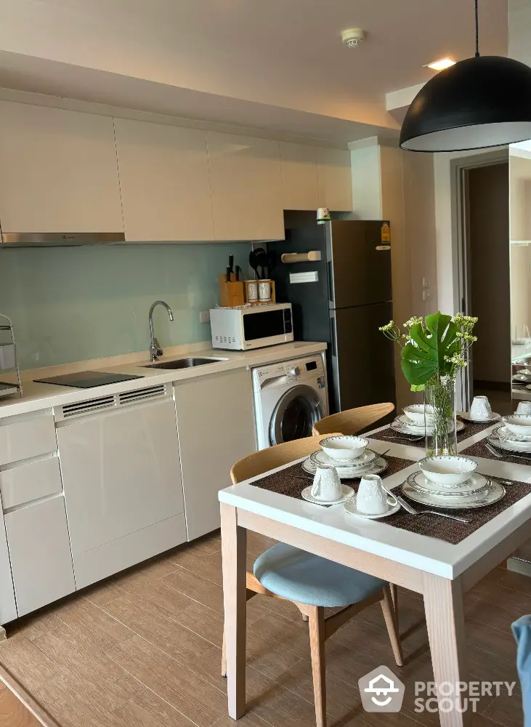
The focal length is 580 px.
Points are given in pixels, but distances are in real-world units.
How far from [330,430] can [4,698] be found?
1485 mm

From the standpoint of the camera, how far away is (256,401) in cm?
330

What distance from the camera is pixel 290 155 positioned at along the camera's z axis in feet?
12.4

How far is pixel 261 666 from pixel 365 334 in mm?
2365

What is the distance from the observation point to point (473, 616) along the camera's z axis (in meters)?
2.22

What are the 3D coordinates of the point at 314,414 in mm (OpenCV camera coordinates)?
(313, 320, 3670)

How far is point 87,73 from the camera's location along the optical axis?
239 cm

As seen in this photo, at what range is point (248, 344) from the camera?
355cm

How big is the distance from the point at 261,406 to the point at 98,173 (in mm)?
1492

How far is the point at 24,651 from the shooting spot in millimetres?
2232

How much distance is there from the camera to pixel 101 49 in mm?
2371

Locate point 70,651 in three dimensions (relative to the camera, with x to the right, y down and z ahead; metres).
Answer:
(-0.74, 1.10, 2.21)

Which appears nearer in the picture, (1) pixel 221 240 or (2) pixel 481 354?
(1) pixel 221 240

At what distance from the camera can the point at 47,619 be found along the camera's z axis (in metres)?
2.45

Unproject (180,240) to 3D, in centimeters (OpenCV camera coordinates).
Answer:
(-47, -68, 319)

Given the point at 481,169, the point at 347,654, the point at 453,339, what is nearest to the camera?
the point at 453,339

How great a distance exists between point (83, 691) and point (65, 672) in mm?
145

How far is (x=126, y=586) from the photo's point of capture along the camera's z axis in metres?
2.68

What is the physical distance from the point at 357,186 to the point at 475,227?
220 centimetres

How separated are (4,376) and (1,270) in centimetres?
52

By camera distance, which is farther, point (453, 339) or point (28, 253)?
point (28, 253)

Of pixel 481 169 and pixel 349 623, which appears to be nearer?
pixel 349 623

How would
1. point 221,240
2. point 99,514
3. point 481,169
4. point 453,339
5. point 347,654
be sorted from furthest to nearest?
point 481,169, point 221,240, point 99,514, point 347,654, point 453,339
